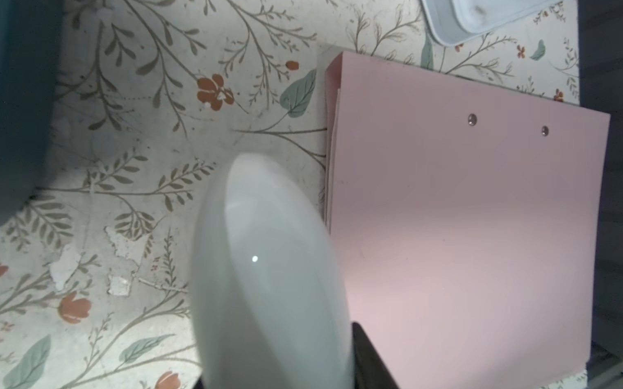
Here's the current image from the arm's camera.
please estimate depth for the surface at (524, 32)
about 26.0cm

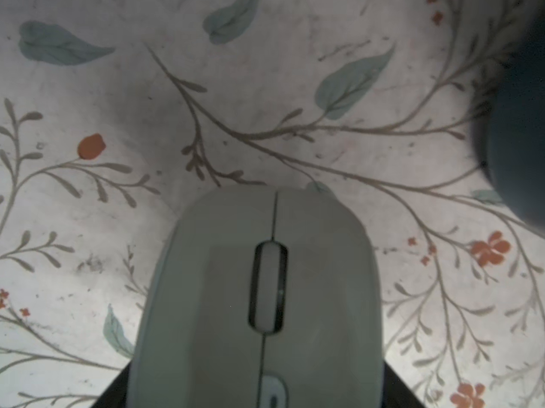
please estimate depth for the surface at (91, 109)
about 9.9cm

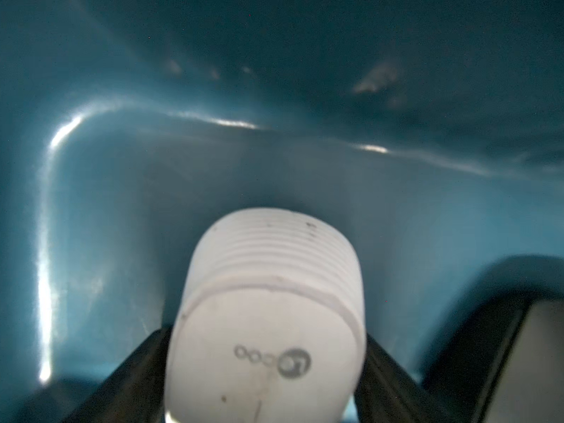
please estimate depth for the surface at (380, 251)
about 9.1cm

